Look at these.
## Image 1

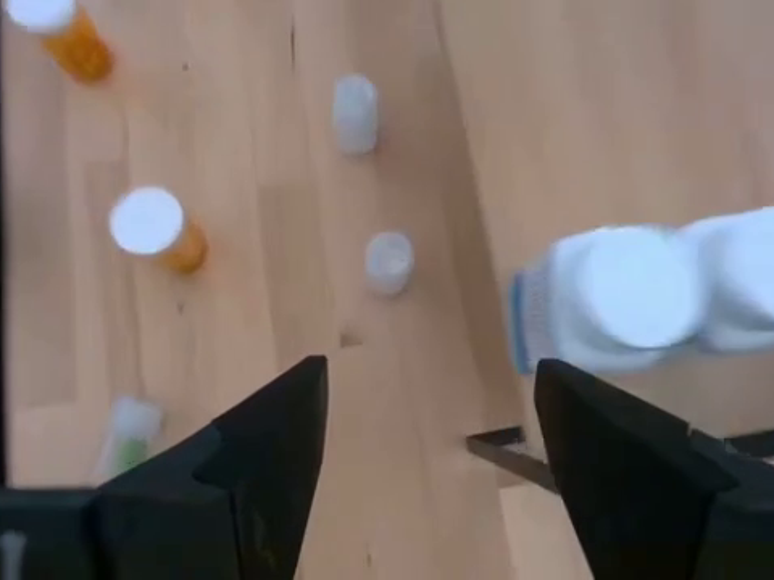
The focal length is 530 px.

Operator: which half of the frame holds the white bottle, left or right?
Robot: right
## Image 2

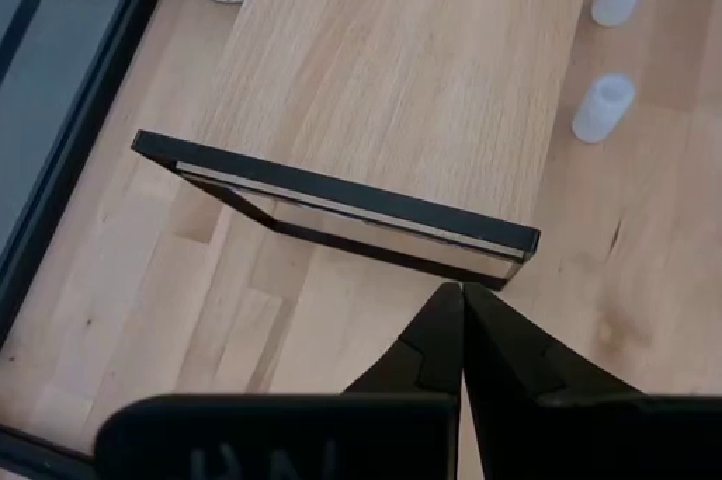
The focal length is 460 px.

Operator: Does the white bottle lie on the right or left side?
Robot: right
